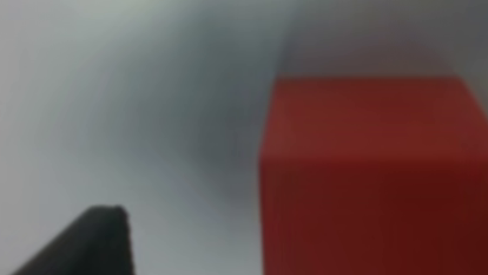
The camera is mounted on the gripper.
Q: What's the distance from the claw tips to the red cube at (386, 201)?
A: 2.1 cm away.
